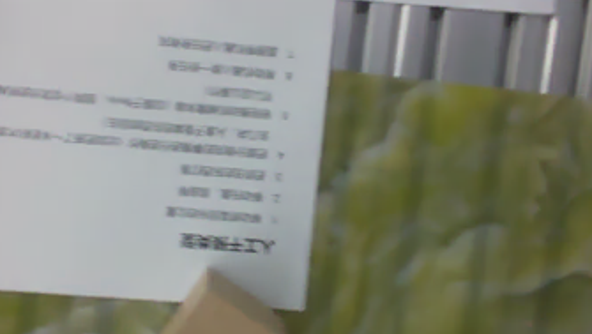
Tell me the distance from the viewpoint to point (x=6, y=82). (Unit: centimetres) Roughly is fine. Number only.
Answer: 41
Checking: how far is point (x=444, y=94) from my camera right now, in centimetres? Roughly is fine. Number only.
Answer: 43
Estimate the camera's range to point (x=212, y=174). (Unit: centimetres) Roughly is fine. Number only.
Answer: 42
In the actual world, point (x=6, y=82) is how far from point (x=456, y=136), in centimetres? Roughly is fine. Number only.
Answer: 24
